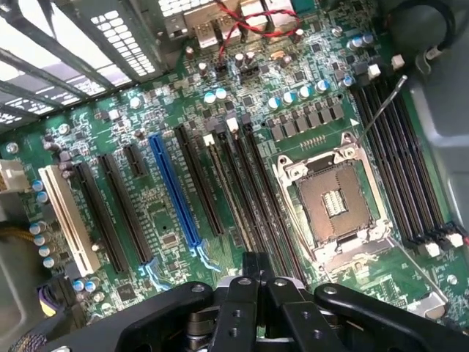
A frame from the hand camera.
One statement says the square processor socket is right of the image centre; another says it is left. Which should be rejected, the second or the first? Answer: The second
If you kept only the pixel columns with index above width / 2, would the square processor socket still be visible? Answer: Yes
